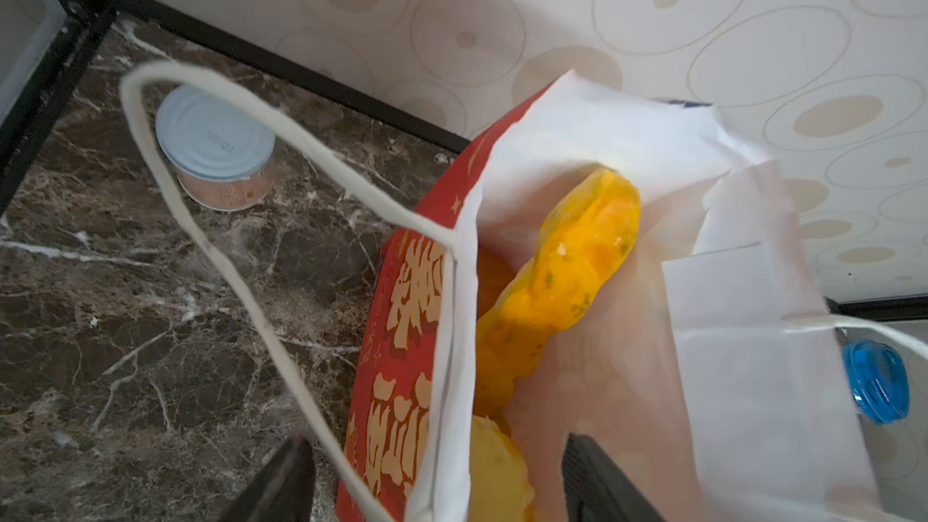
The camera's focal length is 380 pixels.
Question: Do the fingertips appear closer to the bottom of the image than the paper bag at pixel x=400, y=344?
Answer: yes

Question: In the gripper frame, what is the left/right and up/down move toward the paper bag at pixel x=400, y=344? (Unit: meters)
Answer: 0.019 left; 0.047 down

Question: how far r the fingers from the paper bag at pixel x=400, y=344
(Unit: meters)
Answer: 0.109

